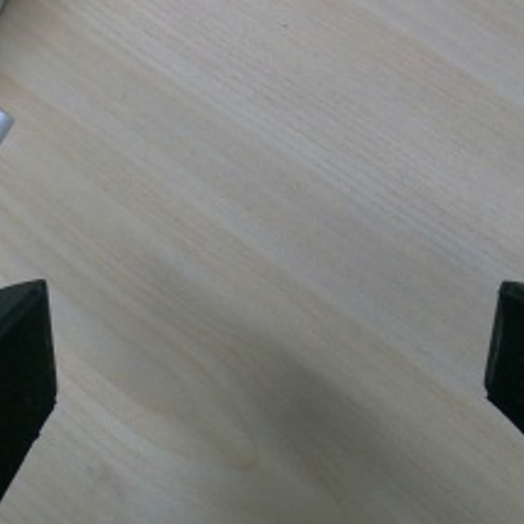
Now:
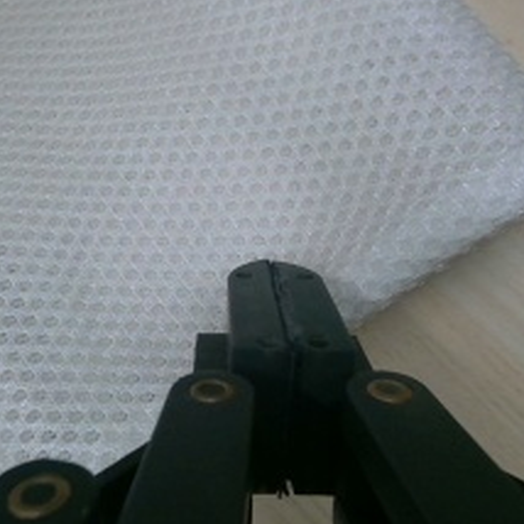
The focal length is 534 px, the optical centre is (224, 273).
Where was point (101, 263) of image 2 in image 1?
out of view
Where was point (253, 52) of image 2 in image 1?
out of view
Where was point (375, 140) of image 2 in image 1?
out of view
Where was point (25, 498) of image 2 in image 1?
on the gripper
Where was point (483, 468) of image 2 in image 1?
on the gripper
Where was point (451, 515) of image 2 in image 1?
on the gripper
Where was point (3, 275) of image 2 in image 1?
out of view
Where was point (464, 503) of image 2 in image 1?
on the gripper
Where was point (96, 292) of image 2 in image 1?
out of view
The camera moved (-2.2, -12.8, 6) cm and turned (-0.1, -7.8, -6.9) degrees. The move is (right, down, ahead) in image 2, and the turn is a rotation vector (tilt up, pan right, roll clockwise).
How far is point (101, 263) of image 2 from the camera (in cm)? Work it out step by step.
Same point in image 1: out of view, so can't triangulate
Estimated depth: about 10.4 cm
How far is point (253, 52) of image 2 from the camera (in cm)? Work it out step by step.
Same point in image 1: out of view, so can't triangulate
Estimated depth: about 10.7 cm
